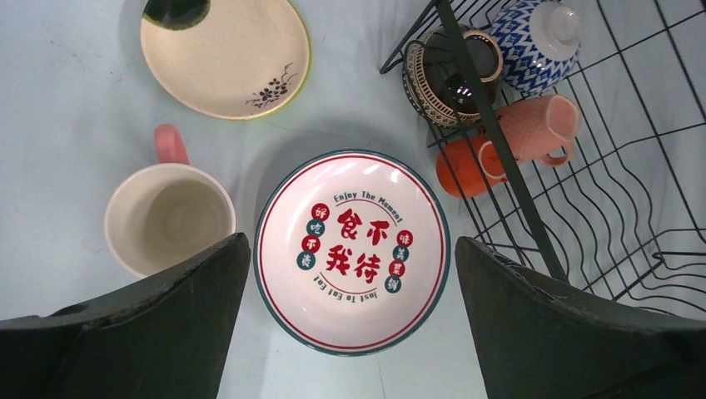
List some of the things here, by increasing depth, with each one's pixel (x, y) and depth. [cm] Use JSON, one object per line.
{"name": "pink mug", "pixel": [167, 212], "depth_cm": 31.4}
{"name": "pink mug", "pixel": [533, 128], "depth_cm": 34.3}
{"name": "beige plate", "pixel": [246, 59], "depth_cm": 35.7}
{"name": "dark brown patterned bowl", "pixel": [434, 85], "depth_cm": 36.1}
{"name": "orange mug", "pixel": [458, 153], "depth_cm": 36.3}
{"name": "white plate with red text", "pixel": [351, 256], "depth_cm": 36.4}
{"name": "blue and white bowl", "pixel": [539, 41], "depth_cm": 39.3}
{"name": "black wire dish rack", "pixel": [621, 221], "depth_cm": 48.2}

